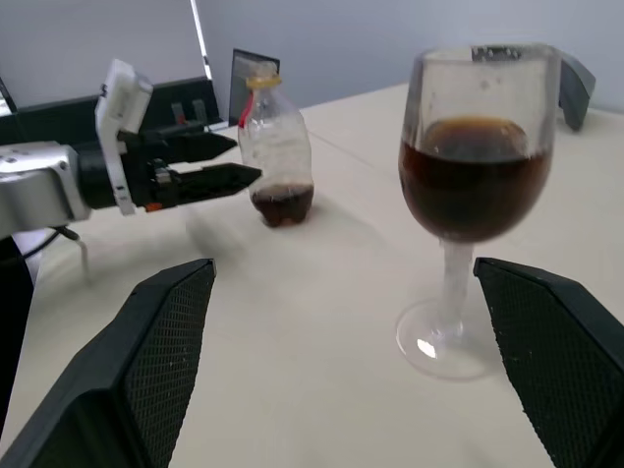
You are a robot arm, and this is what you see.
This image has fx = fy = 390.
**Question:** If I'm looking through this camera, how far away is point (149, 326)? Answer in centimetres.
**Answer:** 6.4

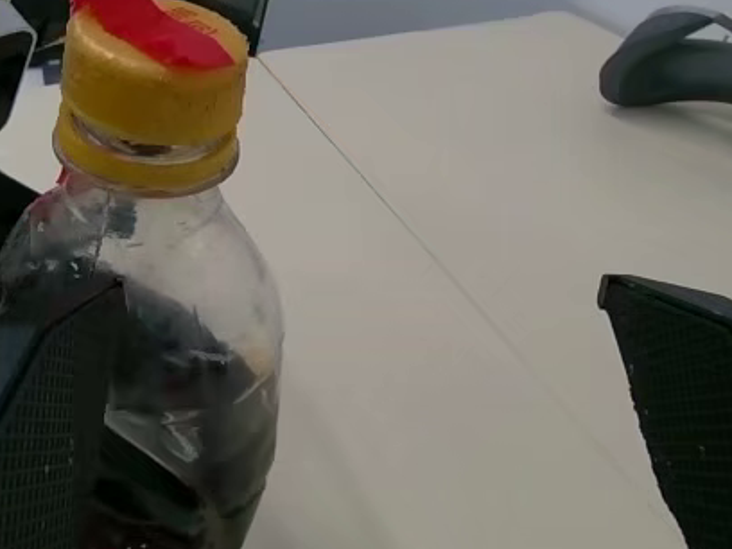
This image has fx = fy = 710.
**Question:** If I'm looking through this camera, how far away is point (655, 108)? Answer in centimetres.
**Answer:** 63.8

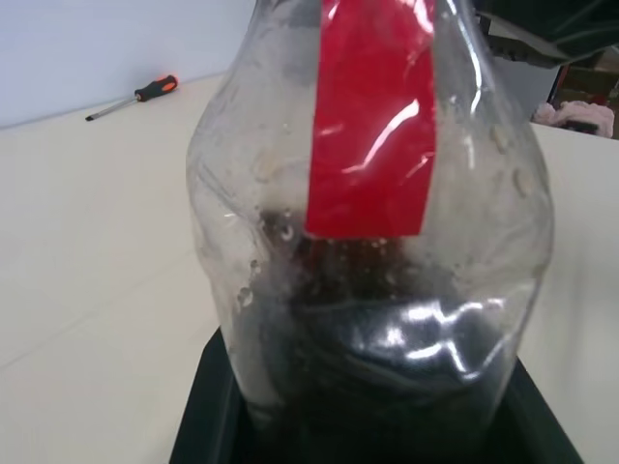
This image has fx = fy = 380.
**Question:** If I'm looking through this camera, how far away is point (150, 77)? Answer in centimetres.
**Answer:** 67.9

